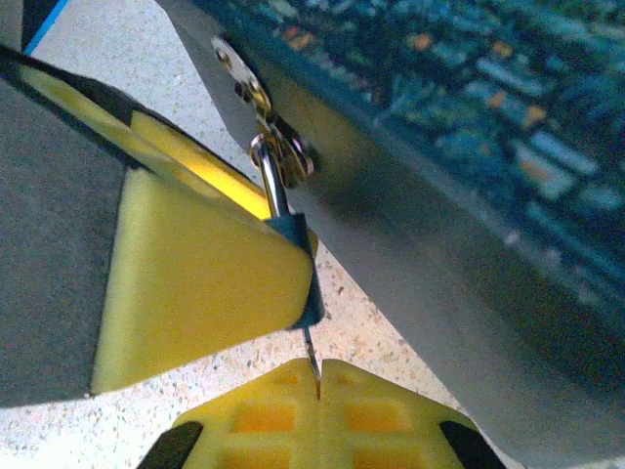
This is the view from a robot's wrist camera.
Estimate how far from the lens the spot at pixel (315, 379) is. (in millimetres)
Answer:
79 mm
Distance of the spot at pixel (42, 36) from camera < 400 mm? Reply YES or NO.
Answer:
NO
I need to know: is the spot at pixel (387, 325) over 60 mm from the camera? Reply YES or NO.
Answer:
YES
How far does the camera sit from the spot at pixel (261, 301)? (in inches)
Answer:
2.8 in
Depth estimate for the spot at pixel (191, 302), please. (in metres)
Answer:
0.061 m
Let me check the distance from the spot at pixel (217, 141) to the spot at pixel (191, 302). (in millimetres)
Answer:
192 mm
